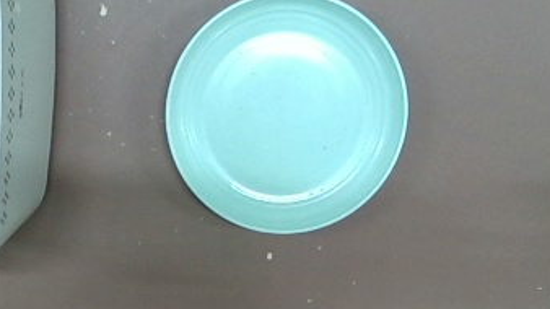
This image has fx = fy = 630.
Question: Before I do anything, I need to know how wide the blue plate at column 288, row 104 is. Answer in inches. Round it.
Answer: My estimate is 8 inches.

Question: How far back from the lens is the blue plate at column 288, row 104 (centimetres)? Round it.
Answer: About 53 centimetres from the camera.

